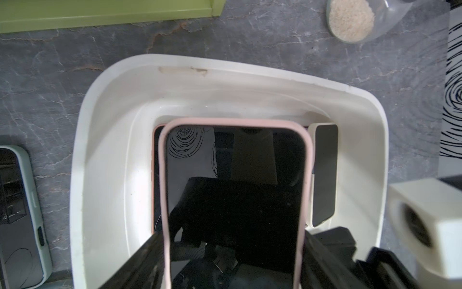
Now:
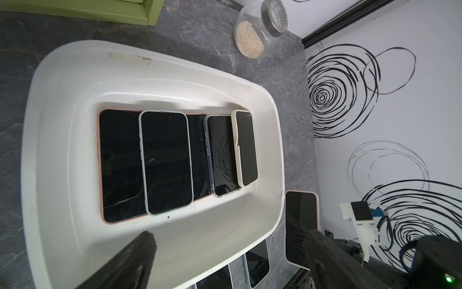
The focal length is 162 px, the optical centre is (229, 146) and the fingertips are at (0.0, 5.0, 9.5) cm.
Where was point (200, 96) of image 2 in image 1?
[270, 105]
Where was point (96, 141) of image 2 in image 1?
[150, 159]
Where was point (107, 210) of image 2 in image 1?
[156, 230]
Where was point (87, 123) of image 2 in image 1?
[145, 139]
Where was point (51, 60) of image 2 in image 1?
[96, 86]
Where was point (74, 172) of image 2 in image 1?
[131, 188]
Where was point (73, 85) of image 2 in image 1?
[128, 104]
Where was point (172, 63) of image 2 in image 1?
[234, 72]
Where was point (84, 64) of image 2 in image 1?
[134, 83]
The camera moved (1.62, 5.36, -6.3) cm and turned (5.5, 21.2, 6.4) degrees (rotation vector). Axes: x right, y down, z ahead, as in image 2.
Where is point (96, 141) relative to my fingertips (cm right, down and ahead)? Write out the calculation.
Match in image 1: (150, 159)
Lens distortion: small
Corrected for the turn = (150, 159) rotated by (-5.5, -21.2, -6.4) degrees = (55, 198)
Parallax in y = 198 - 141 = 57 px
Pixels from centre = 198 - 146 = 52 px
Depth = (focal length * move down - pixels from centre * move ahead) / parallax = (162 * 5.36 - 52 * (-6.3)) / 57 = (868.32 - (-327.6)) / 57 = 1195.92 / 57 = 21.0 cm
Right of the camera = (x - centre x) * depth / focal length = (96 - 229) * 21.0 / 162 = -17.2 cm
Down from the camera = (y - centre y) * depth / focal length = (141 - 146) * 21.0 / 162 = -0.6 cm
Offset = (right, down, depth) - fingertips = (-17.2, -0.6, 21.0) - (0.0, 5.0, 9.5) = (-17.2, -5.6, 11.5) cm
Between the fingers? no
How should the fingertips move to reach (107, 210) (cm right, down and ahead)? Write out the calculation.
Match in image 1: (156, 230)
Lens distortion: small
Corrected for the turn = (156, 230) rotated by (-5.5, -21.2, -6.4) degrees = (71, 295)
Parallax in y = 295 - 210 = 85 px
Pixels from centre = 295 - 146 = 149 px
Depth = (focal length * move down - pixels from centre * move ahead) / parallax = (162 * 5.36 - 149 * (-6.3)) / 85 = (868.32 - (-938.7)) / 85 = 1807.02 / 85 = 21.3 cm
Right of the camera ≈ -16.1 cm
Down from the camera ≈ 7.9 cm
Offset = (right, down, depth) - fingertips = (-16.1, 7.9, 21.3) - (0.0, 5.0, 9.5) = (-16.1, 2.9, 11.8) cm
Between the fingers? no
